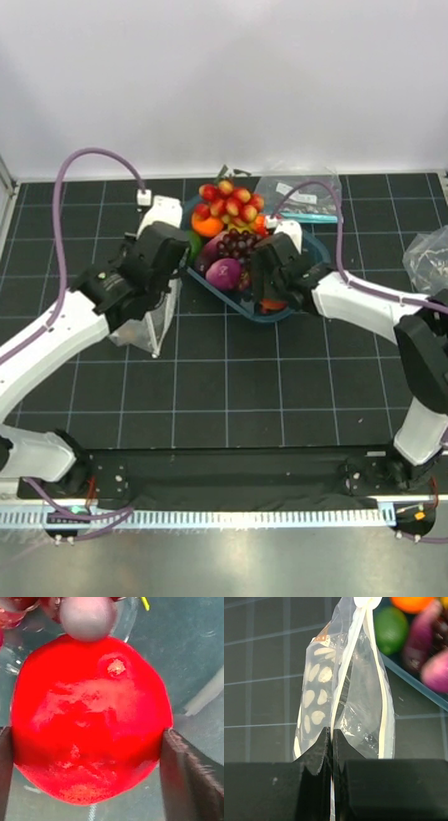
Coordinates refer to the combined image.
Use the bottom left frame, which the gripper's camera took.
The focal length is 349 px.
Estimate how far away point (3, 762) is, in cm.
12.2
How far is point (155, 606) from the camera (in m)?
0.195
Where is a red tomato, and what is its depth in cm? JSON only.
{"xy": [92, 719], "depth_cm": 12.5}
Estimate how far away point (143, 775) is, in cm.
14.0
